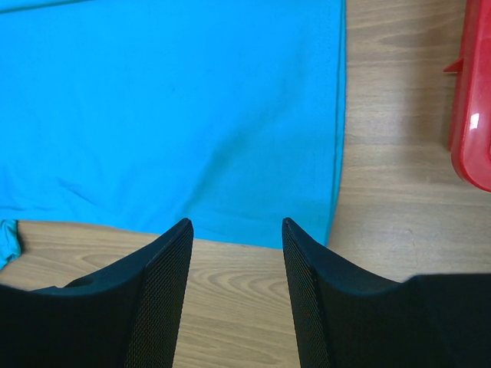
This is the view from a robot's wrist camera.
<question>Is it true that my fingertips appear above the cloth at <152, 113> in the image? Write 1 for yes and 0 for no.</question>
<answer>0</answer>
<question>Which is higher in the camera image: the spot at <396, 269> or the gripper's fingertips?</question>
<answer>the gripper's fingertips</answer>
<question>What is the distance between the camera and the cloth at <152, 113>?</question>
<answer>28.5 centimeters</answer>
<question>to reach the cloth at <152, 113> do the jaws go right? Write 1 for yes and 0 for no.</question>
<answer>0</answer>
